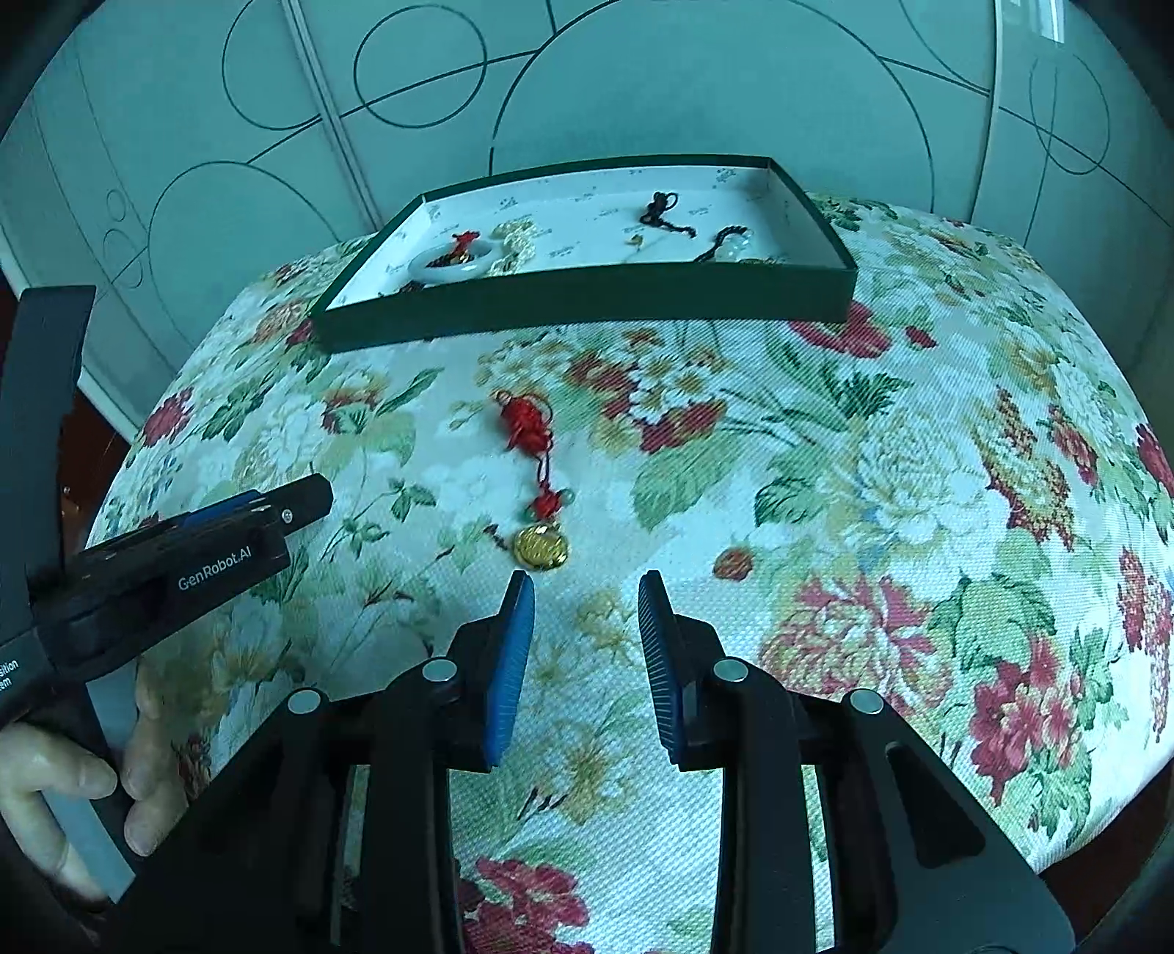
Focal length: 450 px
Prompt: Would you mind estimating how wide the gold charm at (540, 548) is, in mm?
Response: 20 millimetres.

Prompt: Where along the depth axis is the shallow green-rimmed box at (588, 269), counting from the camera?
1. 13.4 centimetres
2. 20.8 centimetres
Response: 2

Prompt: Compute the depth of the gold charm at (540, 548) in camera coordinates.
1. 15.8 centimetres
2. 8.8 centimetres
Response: 1

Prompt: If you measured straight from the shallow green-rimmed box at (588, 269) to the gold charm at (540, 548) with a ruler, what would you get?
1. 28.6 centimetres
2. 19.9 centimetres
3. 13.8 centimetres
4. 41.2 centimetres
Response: 3

